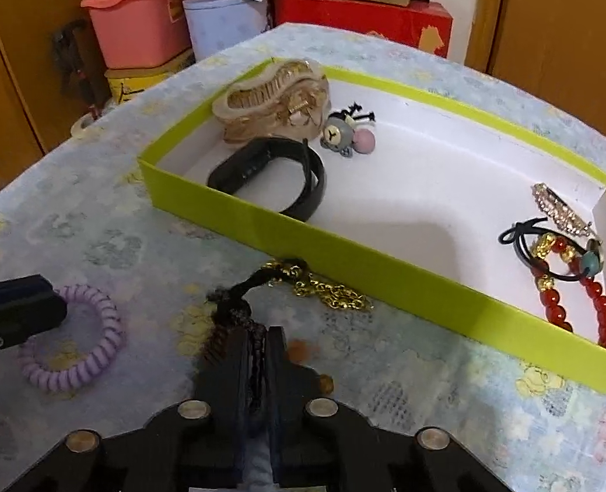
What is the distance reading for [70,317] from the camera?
5.53 inches

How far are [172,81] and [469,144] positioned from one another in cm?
26.0

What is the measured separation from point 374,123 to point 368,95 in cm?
2.1

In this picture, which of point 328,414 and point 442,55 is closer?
point 328,414

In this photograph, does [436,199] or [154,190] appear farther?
[436,199]

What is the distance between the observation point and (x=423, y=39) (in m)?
0.67

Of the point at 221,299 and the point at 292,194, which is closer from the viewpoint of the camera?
the point at 221,299

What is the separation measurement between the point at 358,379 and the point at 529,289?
4.13 inches

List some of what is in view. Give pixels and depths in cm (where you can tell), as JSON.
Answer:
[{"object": "black band", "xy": [269, 174]}, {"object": "dark brown bead bracelet", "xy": [226, 323]}, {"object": "gold chain", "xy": [330, 291]}, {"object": "small mouse charm", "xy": [345, 133], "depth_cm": 20.5}, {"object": "lime-green tray", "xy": [313, 241], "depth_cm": 14.4}, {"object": "purple coil hair tie", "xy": [91, 340]}]

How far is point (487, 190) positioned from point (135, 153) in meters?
0.23

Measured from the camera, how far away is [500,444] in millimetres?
114

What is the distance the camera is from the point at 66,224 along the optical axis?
177 mm

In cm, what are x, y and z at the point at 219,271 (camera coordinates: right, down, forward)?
(-3.8, 1.2, 16.2)

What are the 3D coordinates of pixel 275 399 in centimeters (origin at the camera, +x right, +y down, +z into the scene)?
(-0.6, 3.8, 8.4)

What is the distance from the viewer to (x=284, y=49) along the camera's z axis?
34.5 centimetres

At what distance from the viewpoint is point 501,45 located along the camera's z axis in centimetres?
71.1

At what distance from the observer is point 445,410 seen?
0.12 m

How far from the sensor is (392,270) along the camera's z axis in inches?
5.28
